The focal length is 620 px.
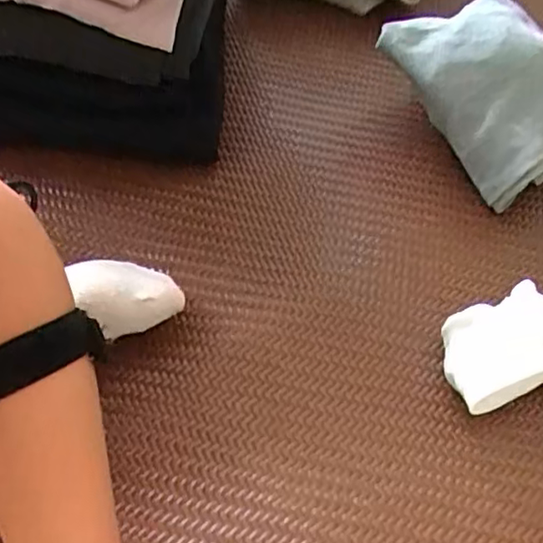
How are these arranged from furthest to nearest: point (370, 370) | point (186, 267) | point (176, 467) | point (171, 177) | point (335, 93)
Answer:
point (335, 93) → point (171, 177) → point (186, 267) → point (370, 370) → point (176, 467)

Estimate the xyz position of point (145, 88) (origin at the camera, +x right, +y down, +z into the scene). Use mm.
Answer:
(-91, -133, 464)

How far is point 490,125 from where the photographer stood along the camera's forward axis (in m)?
0.476

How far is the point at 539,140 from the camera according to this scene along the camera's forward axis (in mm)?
475

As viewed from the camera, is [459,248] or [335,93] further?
[335,93]

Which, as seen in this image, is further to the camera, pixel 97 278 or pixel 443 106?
pixel 443 106

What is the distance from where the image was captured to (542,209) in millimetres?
496

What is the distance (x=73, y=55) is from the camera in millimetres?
438

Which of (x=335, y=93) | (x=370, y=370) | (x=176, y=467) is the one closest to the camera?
(x=176, y=467)

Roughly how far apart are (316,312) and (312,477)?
115mm

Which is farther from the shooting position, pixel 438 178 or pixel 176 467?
pixel 438 178

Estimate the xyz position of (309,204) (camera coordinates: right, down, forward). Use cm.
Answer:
(3.0, -5.3, 49.3)

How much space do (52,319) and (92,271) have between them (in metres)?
0.136

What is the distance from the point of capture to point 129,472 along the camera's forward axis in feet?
1.243

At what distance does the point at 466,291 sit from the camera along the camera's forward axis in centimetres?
45.1

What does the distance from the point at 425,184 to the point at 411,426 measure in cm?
21.3

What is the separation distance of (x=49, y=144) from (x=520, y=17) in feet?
1.318

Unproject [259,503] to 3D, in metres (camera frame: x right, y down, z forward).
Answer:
(-0.007, 0.137, 0.358)

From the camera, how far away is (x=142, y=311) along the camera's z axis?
0.389 metres

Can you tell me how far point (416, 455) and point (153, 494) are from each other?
0.538ft

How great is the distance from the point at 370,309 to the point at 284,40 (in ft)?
1.084

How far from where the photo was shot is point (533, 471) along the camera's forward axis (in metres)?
0.373

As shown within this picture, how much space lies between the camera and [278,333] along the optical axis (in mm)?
424
